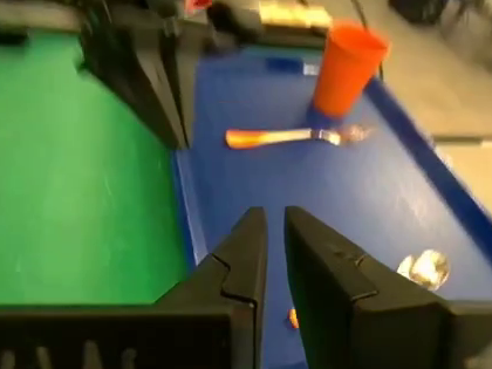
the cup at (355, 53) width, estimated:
6.4 centimetres
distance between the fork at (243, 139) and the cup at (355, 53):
17.3 centimetres
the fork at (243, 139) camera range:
45.5 centimetres
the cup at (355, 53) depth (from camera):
46.1 centimetres
